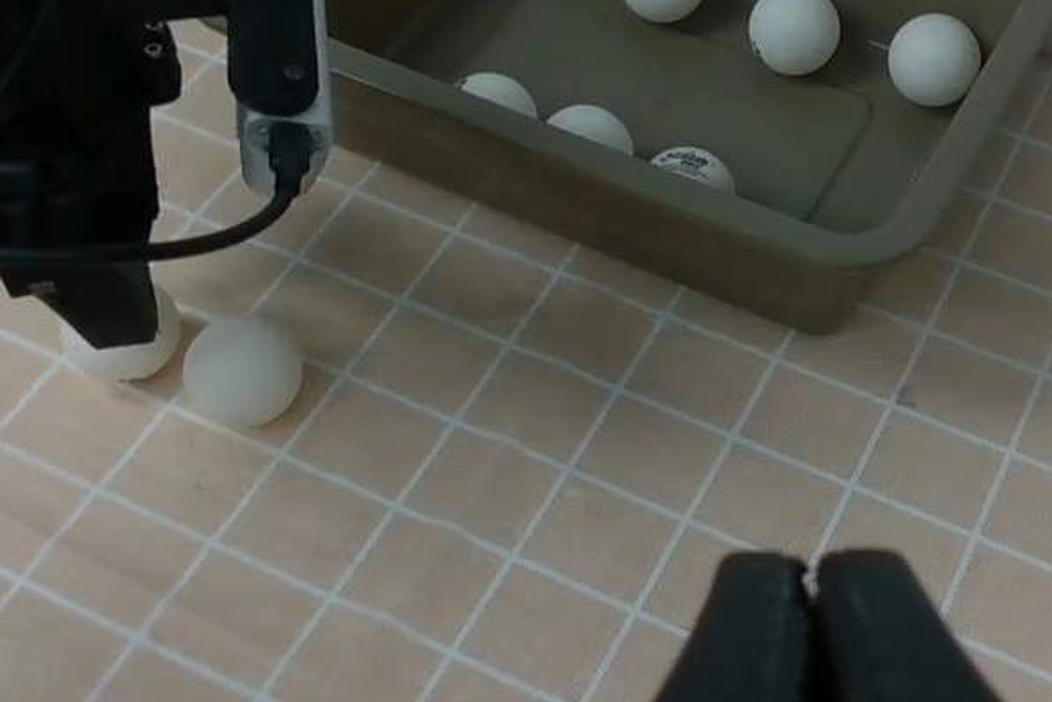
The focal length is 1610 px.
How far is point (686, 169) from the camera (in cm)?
66.5
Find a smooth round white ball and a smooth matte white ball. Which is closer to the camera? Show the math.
Smooth round white ball: at (798, 22), depth ≈ 69.5 cm
Smooth matte white ball: at (127, 363), depth ≈ 59.4 cm
Depths: 59.4 < 69.5
Closer to the camera: smooth matte white ball
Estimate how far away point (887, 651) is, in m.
0.097
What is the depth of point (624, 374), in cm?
61.7
